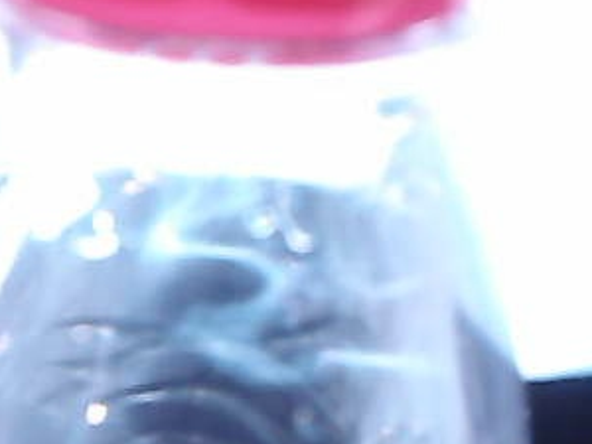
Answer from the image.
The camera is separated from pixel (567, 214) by 0.155 m.
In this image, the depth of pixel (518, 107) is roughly 0.159 m.
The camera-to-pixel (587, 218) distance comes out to 0.153 m.
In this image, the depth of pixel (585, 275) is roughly 0.154 m.
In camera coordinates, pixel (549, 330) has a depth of 0.157 m.
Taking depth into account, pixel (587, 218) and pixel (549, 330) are 0.021 m apart.
